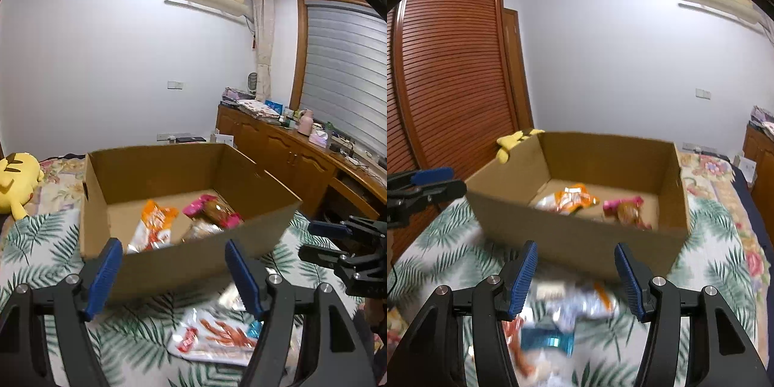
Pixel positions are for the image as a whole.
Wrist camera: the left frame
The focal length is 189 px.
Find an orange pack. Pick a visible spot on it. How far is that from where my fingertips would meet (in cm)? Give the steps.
Where the fingertips would meet: pixel (174, 241), depth: about 13.1 cm
Orange pack: pixel (154, 225), depth: about 33.6 cm
Ahead = object depth - fingertip depth = 33.6 - 13.1 = 20.5 cm
Right of the fingertips: about -3.5 cm
Down from the fingertips: about 2.4 cm
Total distance = sqrt(ahead^2 + right^2 + down^2) = sqrt(20.5^2 + (-3.5)^2 + 2.4^2) = 20.9 cm
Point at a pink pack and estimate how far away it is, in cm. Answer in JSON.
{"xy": [212, 210], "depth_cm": 36.9}
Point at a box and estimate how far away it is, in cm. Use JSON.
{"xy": [200, 258], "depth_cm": 20.8}
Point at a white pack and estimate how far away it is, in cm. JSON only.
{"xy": [216, 338], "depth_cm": 17.9}
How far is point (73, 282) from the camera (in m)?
0.070
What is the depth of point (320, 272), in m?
0.267
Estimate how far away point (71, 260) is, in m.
0.265
